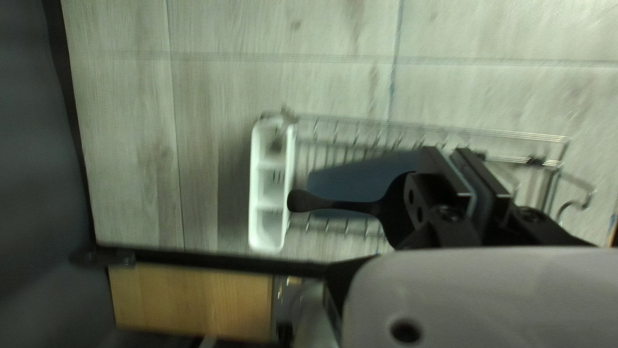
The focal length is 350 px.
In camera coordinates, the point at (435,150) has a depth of 148 mm.
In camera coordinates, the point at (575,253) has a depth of 80 mm.
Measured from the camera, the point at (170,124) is 502 mm away.
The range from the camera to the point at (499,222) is 115 mm.
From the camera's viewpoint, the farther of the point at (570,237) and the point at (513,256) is the point at (570,237).
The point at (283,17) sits 436 mm from the camera.
